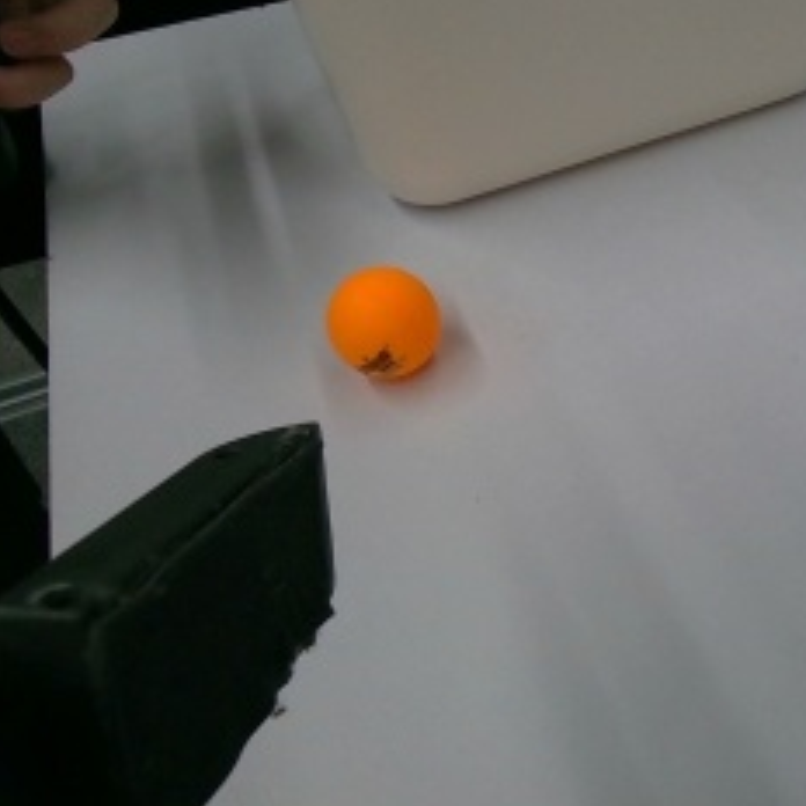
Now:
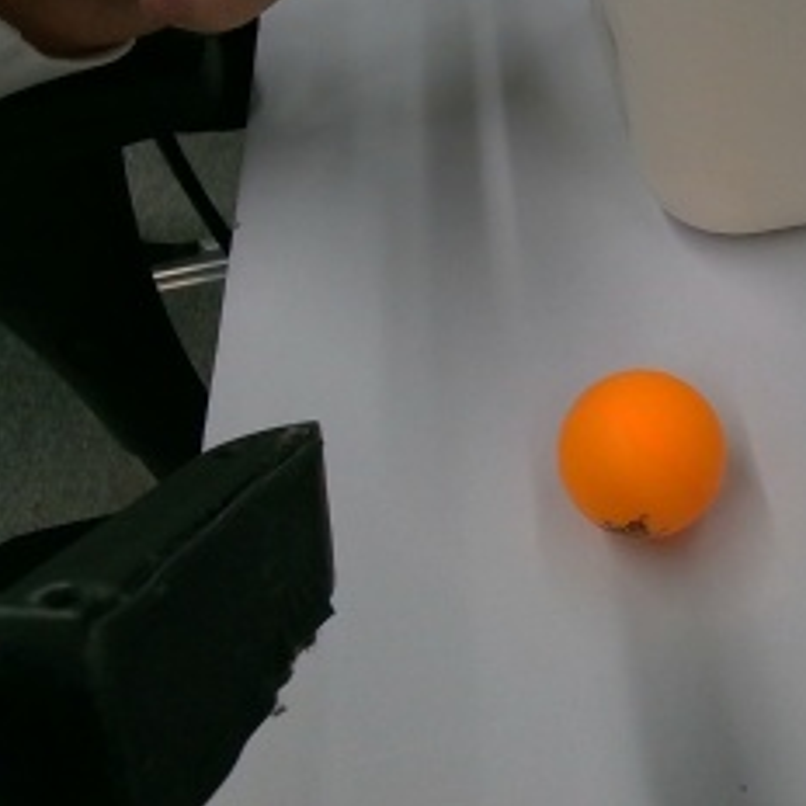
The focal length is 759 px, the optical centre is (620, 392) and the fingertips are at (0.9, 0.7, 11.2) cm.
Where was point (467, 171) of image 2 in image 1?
[241, 200]
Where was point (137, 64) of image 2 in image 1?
out of view
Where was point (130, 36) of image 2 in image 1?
out of view
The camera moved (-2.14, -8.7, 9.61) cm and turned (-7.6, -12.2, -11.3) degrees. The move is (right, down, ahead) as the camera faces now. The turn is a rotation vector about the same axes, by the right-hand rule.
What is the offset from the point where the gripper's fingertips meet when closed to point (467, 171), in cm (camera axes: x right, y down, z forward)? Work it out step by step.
Match in image 1: (241, 200)
Lens distortion: small
Corrected for the turn = (241, 200) rotated by (7.6, 12.2, 11.3) degrees = (465, 53)
Parallax in y = 53 - 171 = -118 px
Pixels from centre = 53 - 392 = -339 px
Depth = (focal length * move down - pixels from centre * move ahead) / parallax = (759 * (-8.7) - (-339) * 9.61) / (-118) = (-6603.3 - (-3257.79)) / (-118) = -3345.51 / (-118) = 28.4 cm
Right of the camera = (x - centre x) * depth / focal length = (467 - 620) * 28.4 / 759 = -5.7 cm
Down from the camera = (y - centre y) * depth / focal length = (171 - 392) * 28.4 / 759 = -8.3 cm
Offset = (right, down, depth) - fingertips = (-5.7, -8.3, 28.4) - (0.9, 0.7, 11.2) = (-6.6, -9.0, 17.2) cm
If I closed now, would that point be between the fingertips? no
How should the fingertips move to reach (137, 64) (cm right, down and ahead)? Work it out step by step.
Match in image 1: out of view, so can't triangulate
Depth by eye ~ 26.1 cm
Right of the camera ~ -16.8 cm
Down from the camera ~ -11.4 cm
Offset = (right, down, depth) - fingertips = (-16.8, -11.4, 26.1) - (0.9, 0.7, 11.2) = (-17.7, -12.1, 14.9) cm
If I closed now, would that point be between the fingertips? no
